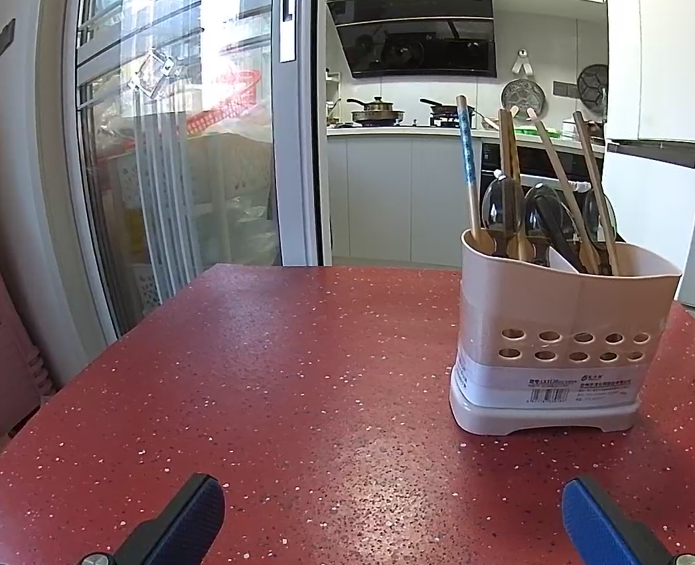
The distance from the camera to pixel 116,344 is 0.443 metres.
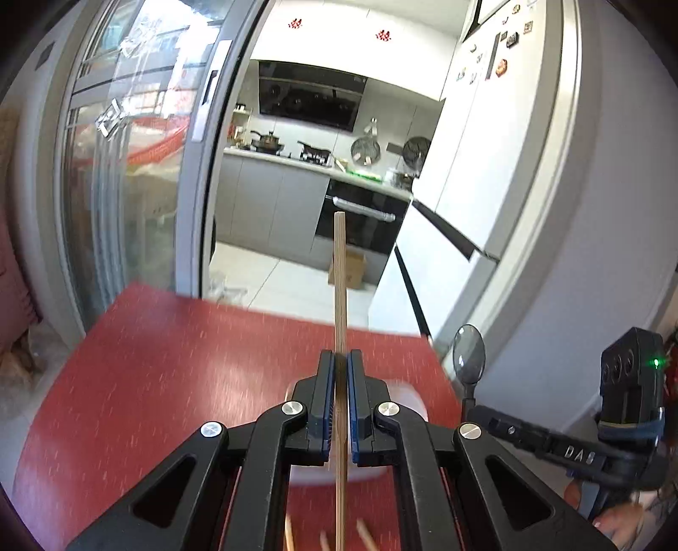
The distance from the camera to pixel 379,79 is 1.404 metres.
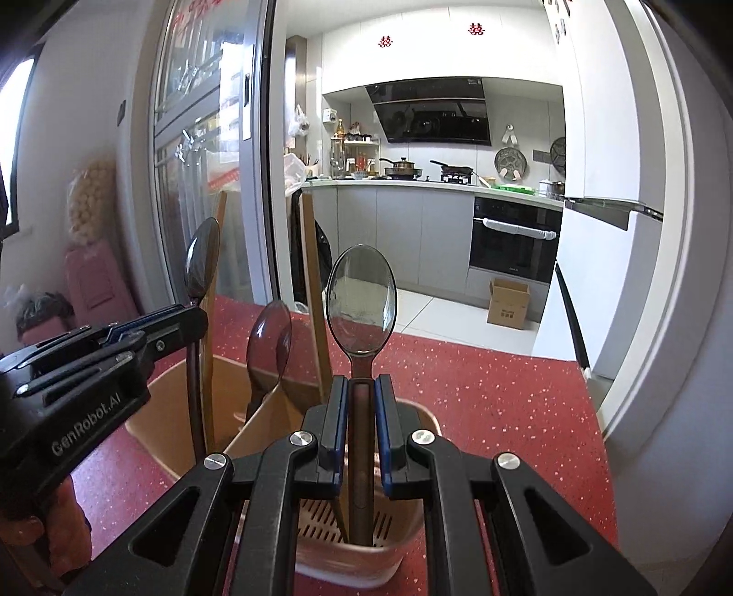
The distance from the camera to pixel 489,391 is 0.311 metres.
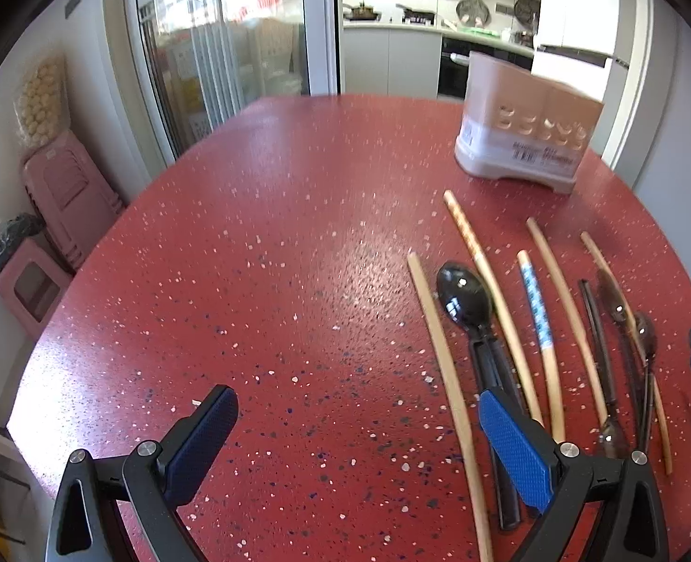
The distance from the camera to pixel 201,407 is 0.082 metres.
